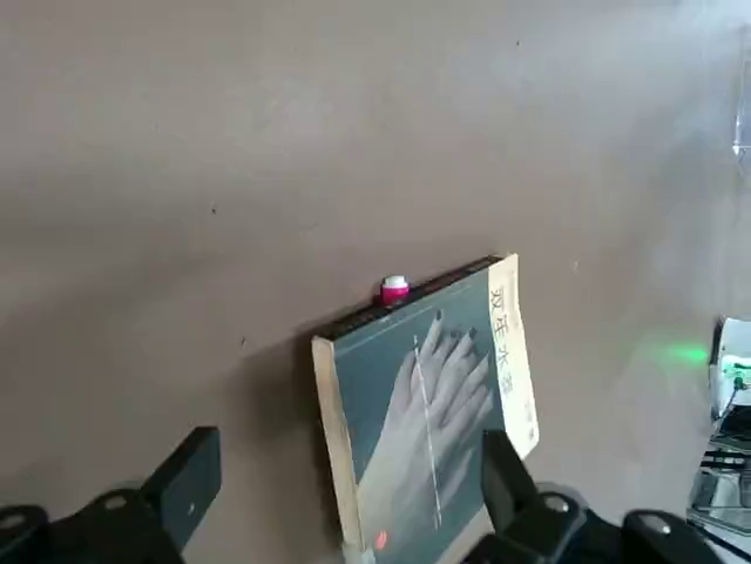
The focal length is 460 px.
Which way should the end effector shift to line up with the book, left or right?
Right

What's the approach-axis offset to the book from the fingertips?
About 10.4 centimeters

